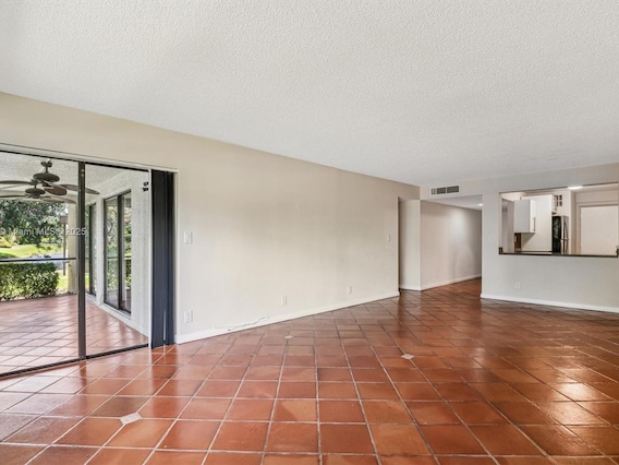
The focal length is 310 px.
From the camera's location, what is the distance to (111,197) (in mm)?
3766

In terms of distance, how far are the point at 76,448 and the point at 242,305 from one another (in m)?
2.35

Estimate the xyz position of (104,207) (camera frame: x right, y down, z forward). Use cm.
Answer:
(-250, -30, 366)

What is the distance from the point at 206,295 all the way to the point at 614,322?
5.62 m

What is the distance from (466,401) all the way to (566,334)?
8.56ft

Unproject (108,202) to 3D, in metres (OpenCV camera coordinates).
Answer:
(-2.50, -0.37, 3.74)

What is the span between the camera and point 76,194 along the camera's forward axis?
9.74 feet

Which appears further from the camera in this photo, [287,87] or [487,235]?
[487,235]

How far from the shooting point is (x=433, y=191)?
695 cm

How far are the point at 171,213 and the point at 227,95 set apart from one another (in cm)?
154

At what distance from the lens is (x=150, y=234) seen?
3.33m

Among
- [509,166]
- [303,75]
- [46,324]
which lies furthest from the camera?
[509,166]

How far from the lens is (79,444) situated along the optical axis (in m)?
1.75

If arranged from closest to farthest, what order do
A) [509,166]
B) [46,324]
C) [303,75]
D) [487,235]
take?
[303,75] → [46,324] → [509,166] → [487,235]

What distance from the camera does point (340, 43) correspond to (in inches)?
75.2

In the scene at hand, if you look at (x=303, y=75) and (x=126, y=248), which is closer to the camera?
(x=303, y=75)

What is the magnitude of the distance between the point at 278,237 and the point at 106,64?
2.80m

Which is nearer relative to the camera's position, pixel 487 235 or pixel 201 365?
pixel 201 365

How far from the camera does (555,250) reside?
281 inches

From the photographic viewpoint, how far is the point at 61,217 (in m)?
2.96

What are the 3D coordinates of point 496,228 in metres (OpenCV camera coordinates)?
(3.64, -0.07, 6.28)

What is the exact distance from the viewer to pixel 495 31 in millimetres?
1839

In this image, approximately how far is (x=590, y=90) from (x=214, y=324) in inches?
167
